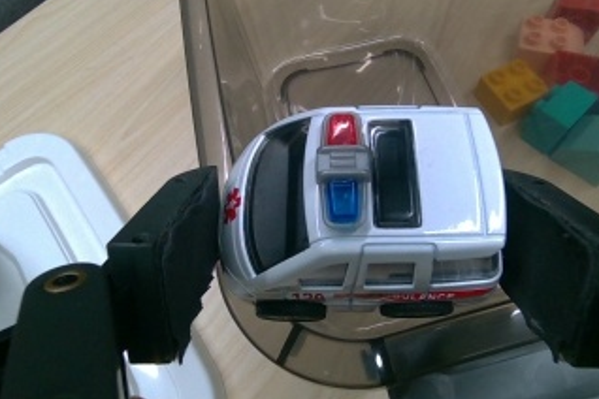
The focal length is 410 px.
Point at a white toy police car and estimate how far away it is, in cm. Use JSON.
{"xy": [364, 226], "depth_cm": 7.5}
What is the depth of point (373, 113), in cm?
8.6
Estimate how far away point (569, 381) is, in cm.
8.8
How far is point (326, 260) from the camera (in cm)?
7.5
